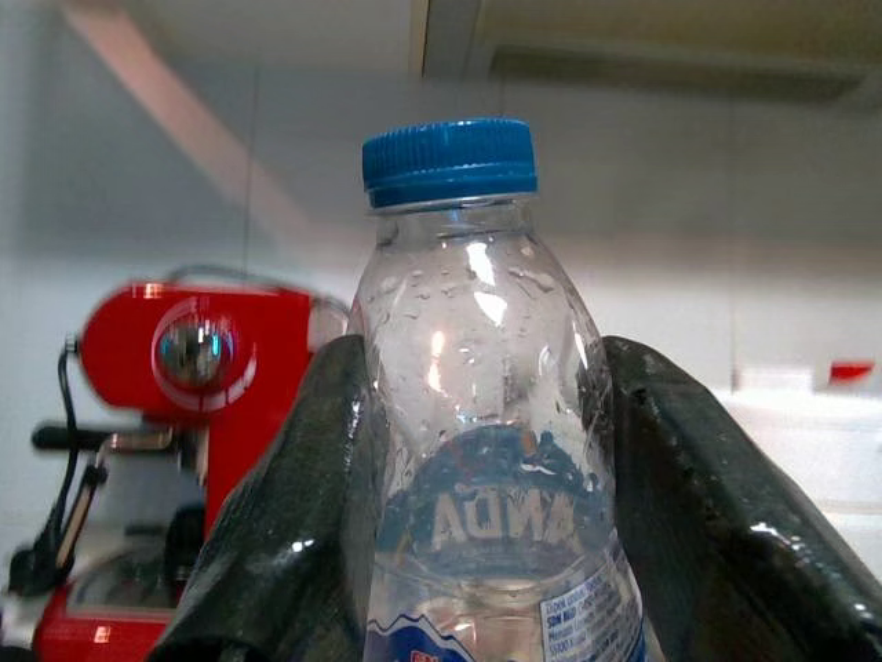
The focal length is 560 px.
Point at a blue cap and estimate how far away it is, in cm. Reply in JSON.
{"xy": [470, 157], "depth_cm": 7.8}
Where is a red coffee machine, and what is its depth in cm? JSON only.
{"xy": [210, 362], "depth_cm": 39.0}
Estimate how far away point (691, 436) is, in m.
0.07
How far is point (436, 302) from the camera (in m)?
0.09
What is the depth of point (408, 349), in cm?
9.0
